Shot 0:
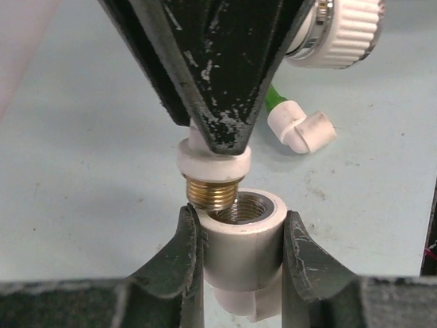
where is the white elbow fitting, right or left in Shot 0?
right
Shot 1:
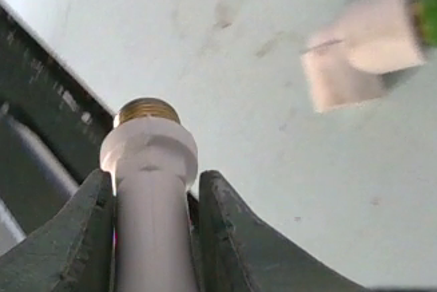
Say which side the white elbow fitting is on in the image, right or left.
right
